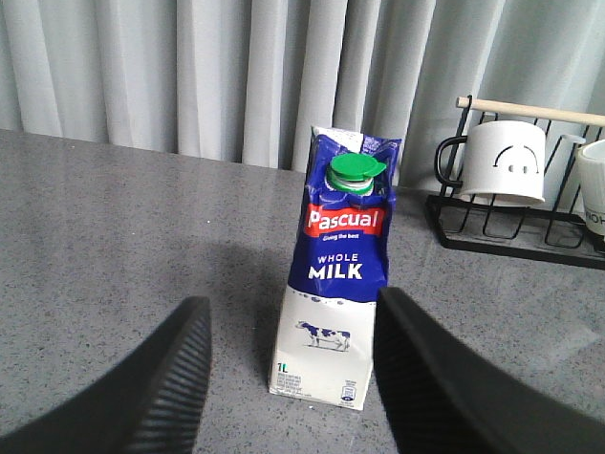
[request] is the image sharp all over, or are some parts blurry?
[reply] Most of the scene is sharp, but the dark shapes at the bottom edge are blurry.
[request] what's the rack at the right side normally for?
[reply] holding or drying mugs
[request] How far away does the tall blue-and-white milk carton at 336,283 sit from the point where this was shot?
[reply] 31.2 cm
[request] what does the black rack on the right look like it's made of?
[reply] metal wire or rods
